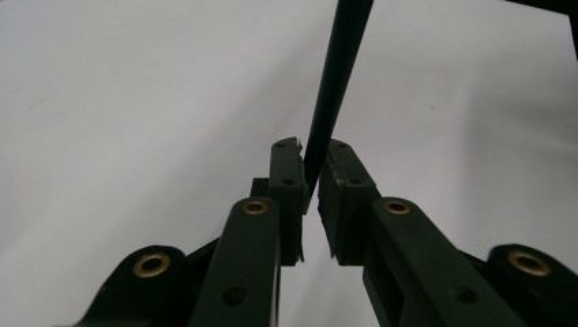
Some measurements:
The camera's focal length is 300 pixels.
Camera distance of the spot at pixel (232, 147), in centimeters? 18.2
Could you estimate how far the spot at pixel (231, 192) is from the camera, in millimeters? 161
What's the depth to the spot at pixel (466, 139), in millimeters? 208
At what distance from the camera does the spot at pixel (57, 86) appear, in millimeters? 201
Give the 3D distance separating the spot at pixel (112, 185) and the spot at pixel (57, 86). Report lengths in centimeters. 10.2
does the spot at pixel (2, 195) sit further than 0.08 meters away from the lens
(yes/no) yes
